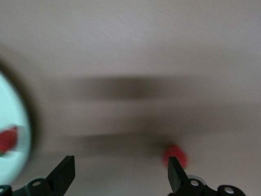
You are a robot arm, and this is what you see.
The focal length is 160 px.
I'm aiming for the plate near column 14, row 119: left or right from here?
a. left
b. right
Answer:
a.
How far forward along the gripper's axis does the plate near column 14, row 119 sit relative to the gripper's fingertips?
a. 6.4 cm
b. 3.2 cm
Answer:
b.
